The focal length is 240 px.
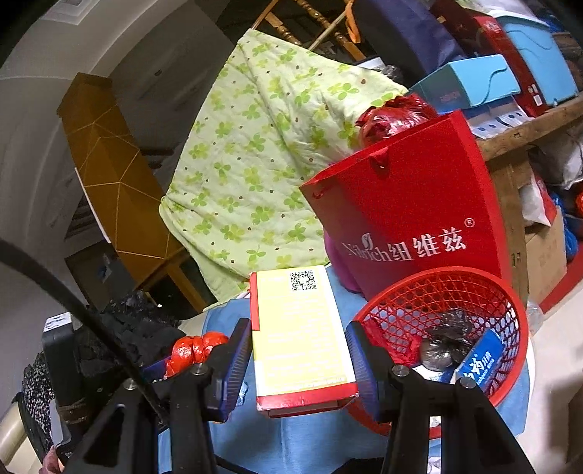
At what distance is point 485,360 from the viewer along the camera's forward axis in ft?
0.51

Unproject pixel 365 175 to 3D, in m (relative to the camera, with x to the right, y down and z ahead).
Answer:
(0.097, -0.082, 0.296)

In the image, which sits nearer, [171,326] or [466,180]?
[466,180]

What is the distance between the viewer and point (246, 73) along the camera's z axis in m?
1.10

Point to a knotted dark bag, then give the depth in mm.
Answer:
(443, 348), 234 mm

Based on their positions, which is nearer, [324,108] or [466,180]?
[466,180]

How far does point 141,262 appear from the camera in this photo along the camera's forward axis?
125.9 centimetres

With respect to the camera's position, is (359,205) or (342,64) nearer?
(359,205)

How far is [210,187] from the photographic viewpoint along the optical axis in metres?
1.28

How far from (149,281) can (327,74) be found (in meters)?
1.44

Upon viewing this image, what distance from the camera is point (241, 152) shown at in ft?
3.97

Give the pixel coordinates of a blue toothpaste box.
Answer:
(482, 360)

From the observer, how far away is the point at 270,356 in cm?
9.8

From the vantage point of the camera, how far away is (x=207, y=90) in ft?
9.44

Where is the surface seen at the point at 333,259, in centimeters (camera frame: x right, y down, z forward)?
(12.0, 6.4, 66.9)

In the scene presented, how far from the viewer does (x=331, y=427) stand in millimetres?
283

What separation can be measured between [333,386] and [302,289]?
0.06m

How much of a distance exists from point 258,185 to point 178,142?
3.23 meters

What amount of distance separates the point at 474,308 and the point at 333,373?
0.29 metres

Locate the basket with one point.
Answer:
(505,360)
